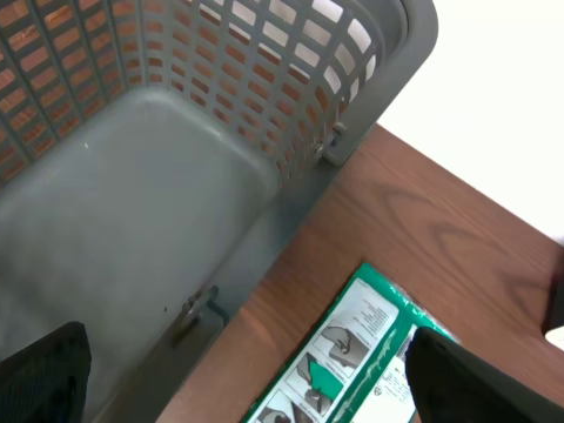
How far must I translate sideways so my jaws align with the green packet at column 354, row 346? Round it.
right by 11 centimetres
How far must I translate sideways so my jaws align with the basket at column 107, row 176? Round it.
left by 16 centimetres
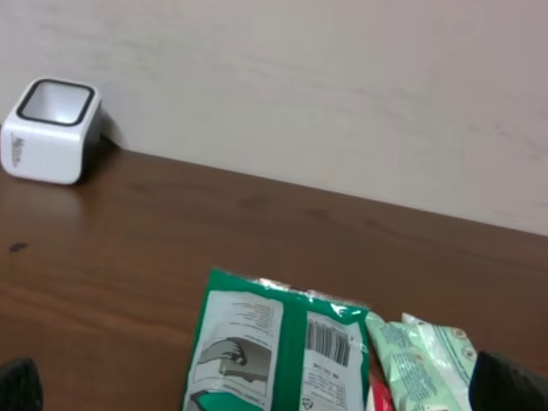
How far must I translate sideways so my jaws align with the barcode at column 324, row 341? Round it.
right by 6 centimetres
